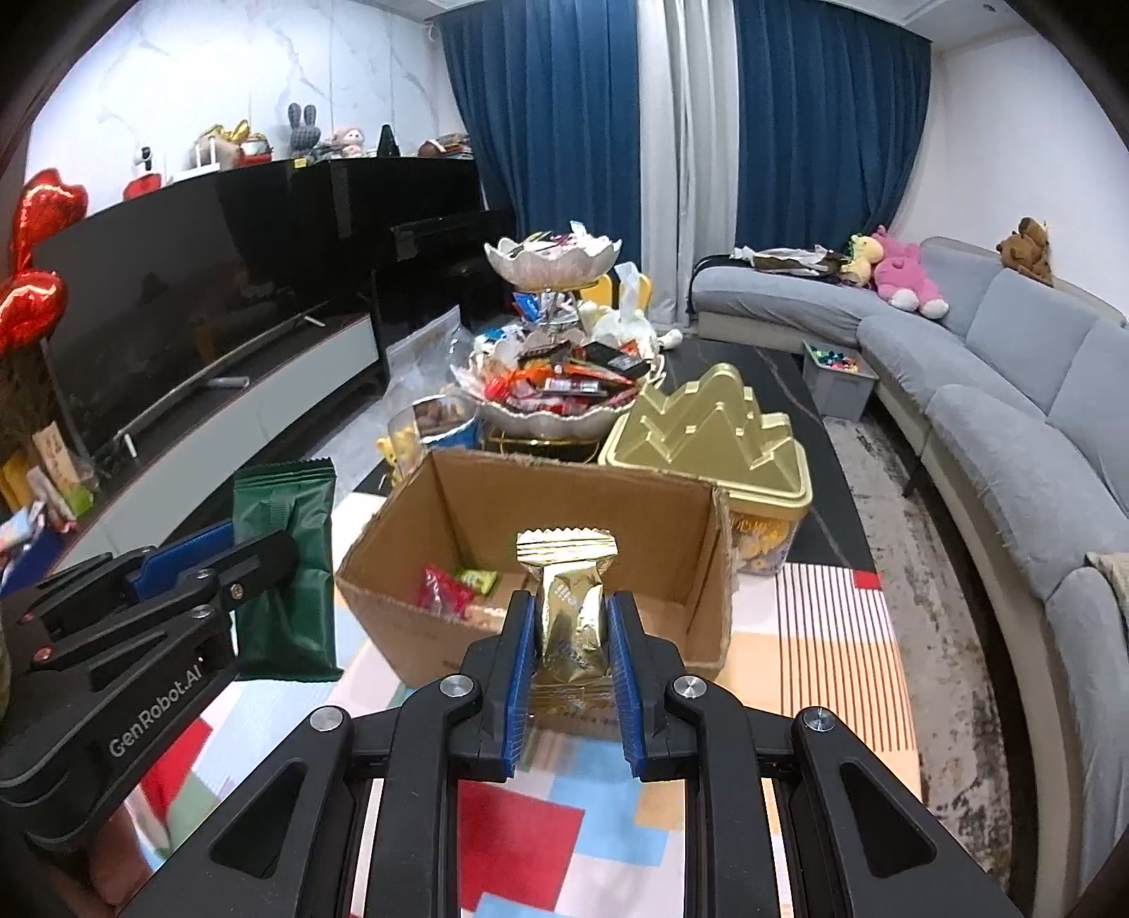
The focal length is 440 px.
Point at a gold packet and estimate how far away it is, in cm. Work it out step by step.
Position in the image: (570, 562)
Edges: (566, 529), (566, 685)
Size in the image = 685 − 529 = 156 px
Actual size ≈ 4.6 cm
Depth = focal length × actual size / size in the image = 440 × 4.6 / 156 = 13.0 cm
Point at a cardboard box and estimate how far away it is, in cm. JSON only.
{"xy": [460, 511], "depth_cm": 38.1}
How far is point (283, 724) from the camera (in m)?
0.290
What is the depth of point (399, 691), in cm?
33.2
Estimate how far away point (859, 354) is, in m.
1.496
